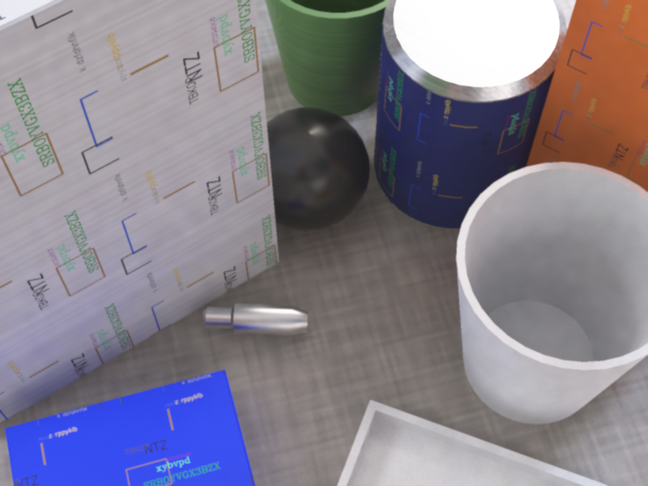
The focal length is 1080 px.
Q: Give me the depth of the ball seen at (315, 168).
A: 46.7 cm
B: 25.3 cm
A: A: 46.7 cm
Q: Estimate the camera's range to the cup seen at (552, 288).
A: 93.1 cm
B: 47.9 cm
C: 180.8 cm
D: 351.3 cm
A: B: 47.9 cm
Q: how far away is the point at (538, 419) from the camera in this shot
A: 22.0 cm
B: 45.8 cm
C: 10.6 cm
D: 5.1 cm
A: B: 45.8 cm
Q: i need the depth for the can seen at (460, 99)
A: 25.3 cm
B: 41.8 cm
A: B: 41.8 cm
Q: How much more distant than the point at (645, 112) is the point at (459, 192)?
A: 10.5 cm
B: 15.3 cm
C: 4.9 cm
D: 7.2 cm
A: D: 7.2 cm
